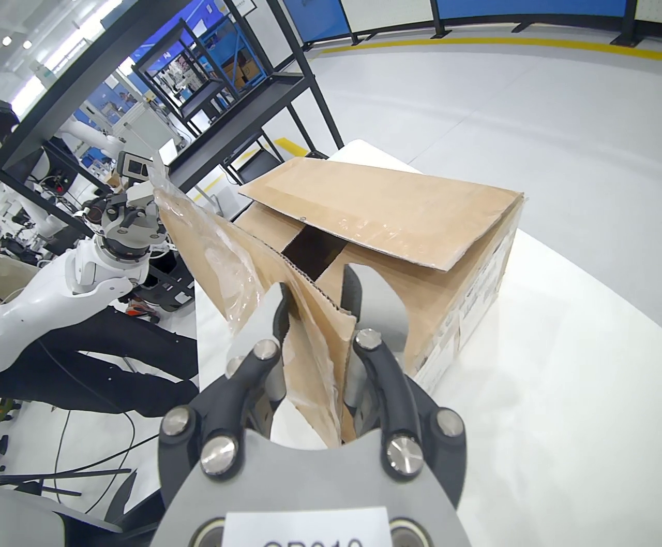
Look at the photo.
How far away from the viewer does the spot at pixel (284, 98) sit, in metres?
It's about 0.689 metres away.
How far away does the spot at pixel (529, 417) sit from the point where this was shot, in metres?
Roughly 0.239 metres.
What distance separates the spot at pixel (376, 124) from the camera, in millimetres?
Around 1666 millimetres.
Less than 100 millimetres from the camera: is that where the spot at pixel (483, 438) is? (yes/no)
no
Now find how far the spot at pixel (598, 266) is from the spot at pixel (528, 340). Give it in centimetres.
Roughly 78.4 centimetres.
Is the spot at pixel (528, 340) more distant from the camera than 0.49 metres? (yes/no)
no
